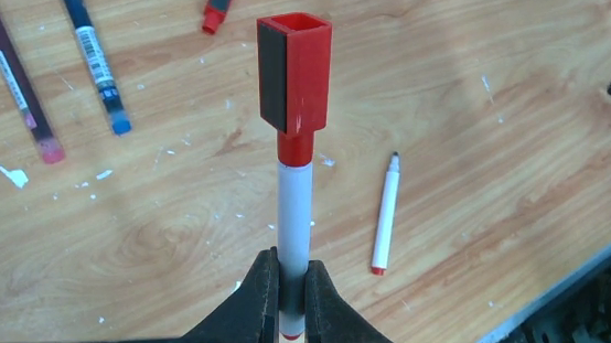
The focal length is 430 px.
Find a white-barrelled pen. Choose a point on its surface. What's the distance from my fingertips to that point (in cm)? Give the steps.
Where the fingertips would meet: at (293, 266), depth ≈ 14.9 cm
White-barrelled pen: at (383, 238), depth ≈ 29.1 cm
Forward = object depth - fingertip depth = 29.1 - 14.9 = 14.2 cm
Right of the fingertips ≈ 6.0 cm
Down from the fingertips ≈ -0.1 cm
Distance = √(forward² + right² + down²) = √(14.2² + 6.0² + (-0.1)²) = 15.4 cm
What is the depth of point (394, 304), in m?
0.299
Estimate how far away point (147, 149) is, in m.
0.243
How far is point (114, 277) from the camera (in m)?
0.234
